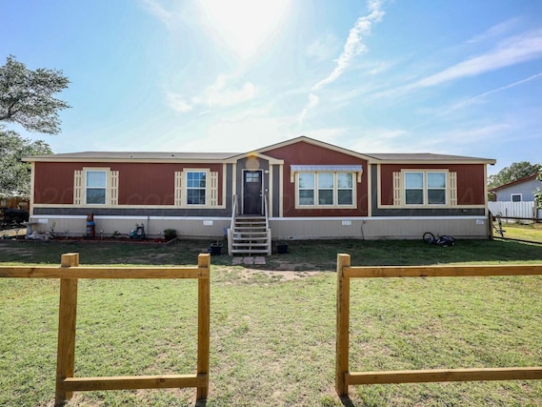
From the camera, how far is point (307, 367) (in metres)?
2.72

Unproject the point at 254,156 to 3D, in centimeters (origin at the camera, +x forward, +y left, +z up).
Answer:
(1159, 77, 212)

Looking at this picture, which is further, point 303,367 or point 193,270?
point 303,367

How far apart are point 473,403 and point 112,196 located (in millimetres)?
12922

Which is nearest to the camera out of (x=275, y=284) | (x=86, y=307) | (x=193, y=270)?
(x=193, y=270)

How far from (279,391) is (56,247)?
10.8 meters

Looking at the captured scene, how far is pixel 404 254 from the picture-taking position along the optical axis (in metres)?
8.87

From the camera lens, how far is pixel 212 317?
12.7 ft

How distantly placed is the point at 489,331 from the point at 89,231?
13208 mm

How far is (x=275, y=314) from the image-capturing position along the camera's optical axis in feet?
13.4

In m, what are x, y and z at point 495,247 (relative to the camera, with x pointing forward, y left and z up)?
(10.38, -8.70, -1.71)

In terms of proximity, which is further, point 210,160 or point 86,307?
point 210,160

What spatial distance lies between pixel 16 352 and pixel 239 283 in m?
3.70

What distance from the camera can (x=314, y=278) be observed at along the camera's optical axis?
6125mm

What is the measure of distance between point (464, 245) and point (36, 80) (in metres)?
28.3

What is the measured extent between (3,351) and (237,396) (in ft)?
9.24

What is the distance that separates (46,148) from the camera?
2243 cm

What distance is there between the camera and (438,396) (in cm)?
239

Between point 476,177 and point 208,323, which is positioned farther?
point 476,177

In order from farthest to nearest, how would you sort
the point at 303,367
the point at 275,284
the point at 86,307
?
the point at 275,284, the point at 86,307, the point at 303,367

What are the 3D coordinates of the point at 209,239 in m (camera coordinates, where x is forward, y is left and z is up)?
(11.37, 2.82, -1.64)

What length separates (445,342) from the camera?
3.35 meters

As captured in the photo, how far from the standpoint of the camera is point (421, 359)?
115 inches
